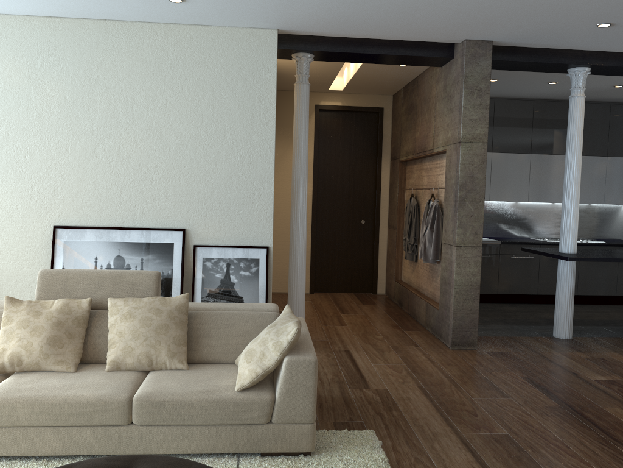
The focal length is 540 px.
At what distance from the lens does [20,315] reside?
10.9 ft

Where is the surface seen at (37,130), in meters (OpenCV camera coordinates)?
(-2.47, -0.93, 4.86)

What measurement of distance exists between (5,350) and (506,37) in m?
4.78

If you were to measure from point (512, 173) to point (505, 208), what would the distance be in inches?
25.5

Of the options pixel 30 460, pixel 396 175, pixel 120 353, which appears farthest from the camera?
pixel 396 175

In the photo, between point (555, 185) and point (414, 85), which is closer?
point (414, 85)

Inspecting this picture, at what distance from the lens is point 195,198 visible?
502 centimetres

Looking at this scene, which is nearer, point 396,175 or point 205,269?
point 205,269

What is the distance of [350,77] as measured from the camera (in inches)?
279

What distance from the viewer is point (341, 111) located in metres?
8.08

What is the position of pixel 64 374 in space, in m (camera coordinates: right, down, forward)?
(-1.45, 0.82, 3.17)

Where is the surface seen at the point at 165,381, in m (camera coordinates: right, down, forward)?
(-0.84, 0.85, 3.10)

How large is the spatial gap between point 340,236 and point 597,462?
17.7 ft

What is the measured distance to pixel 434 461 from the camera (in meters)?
3.05

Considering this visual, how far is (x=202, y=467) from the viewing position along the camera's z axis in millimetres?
2209

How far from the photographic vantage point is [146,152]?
496 centimetres

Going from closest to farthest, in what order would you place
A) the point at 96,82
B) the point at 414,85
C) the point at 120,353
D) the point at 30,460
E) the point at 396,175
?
1. the point at 30,460
2. the point at 120,353
3. the point at 96,82
4. the point at 414,85
5. the point at 396,175

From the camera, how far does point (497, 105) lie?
7.94 metres

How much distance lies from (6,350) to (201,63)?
2956mm

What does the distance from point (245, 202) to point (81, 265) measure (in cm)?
159

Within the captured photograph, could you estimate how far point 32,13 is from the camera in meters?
4.73

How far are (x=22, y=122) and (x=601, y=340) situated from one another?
20.3ft

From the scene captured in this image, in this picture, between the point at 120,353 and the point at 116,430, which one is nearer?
the point at 116,430
